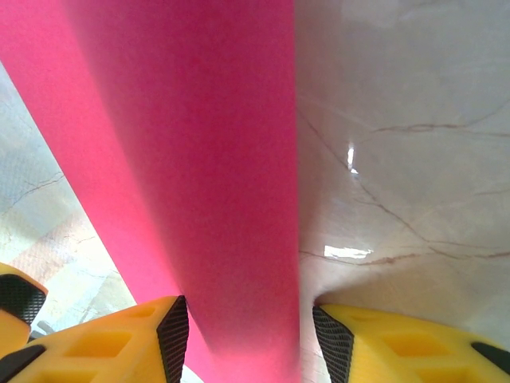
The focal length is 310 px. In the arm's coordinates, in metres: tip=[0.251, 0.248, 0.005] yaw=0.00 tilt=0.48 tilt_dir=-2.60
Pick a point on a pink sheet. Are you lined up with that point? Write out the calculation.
Pink sheet: at (160, 101)
Spot straight below the gripper: (256, 310)
Gap right in the image ≈ -0.017 m
Gap up in the image ≈ 0.064 m
Image right, in the arm's axes = (cos(yaw), sin(yaw)) = (cos(0.00), sin(0.00)) = (1.000, 0.000)
Image up, in the arm's axes = (-sin(yaw), cos(yaw)) = (0.000, 1.000)
Move = gap right · image right + gap up · image up = -0.017 · (1.000, 0.000) + 0.064 · (0.000, 1.000) = (-0.017, 0.064) m
Goal = tip + move = (0.251, 0.248) + (-0.017, 0.064) = (0.234, 0.312) m
Distance to move = √((-0.017)² + 0.064²) = 0.066 m
Lined up (within 0.02 m)? 0.066 ≥ 0.02, so no
